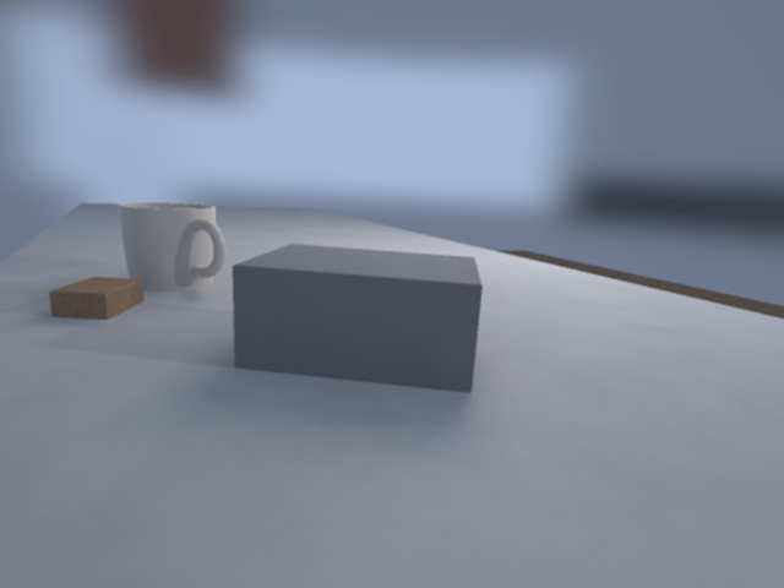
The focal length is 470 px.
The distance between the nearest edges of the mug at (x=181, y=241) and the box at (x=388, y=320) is 9.0 cm.
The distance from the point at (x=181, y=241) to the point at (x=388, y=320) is 25.0 cm.
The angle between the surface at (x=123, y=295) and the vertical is 1 degree.
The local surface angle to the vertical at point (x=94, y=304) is 0 degrees.
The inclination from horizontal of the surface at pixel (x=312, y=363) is 90 degrees.
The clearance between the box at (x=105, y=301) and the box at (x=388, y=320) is 12.0 cm.
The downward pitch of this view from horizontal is 13 degrees.
